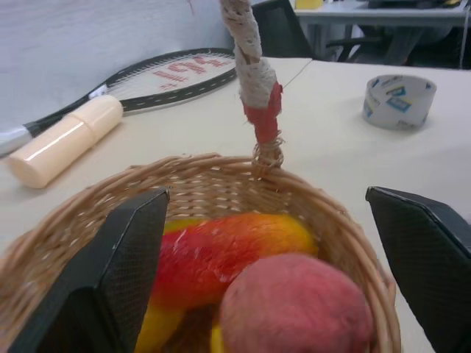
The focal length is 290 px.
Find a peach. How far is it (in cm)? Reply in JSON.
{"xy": [294, 304], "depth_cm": 10.8}
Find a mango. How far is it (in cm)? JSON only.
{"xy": [221, 254], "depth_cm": 15.7}
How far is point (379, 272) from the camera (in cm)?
12.9
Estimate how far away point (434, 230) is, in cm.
6.8
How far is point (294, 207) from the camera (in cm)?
18.8
